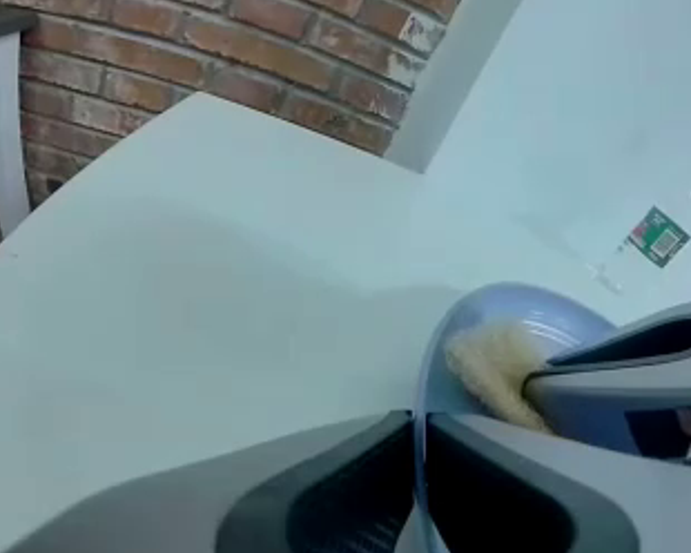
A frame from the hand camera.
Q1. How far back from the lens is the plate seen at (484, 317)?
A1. 18 centimetres

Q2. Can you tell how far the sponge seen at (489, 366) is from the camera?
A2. 14 centimetres

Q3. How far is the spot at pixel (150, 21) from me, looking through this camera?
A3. 40 centimetres

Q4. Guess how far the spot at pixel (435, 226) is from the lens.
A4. 29 centimetres

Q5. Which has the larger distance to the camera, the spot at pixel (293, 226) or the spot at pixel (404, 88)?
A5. the spot at pixel (404, 88)

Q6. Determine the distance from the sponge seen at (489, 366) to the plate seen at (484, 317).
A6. 4 centimetres

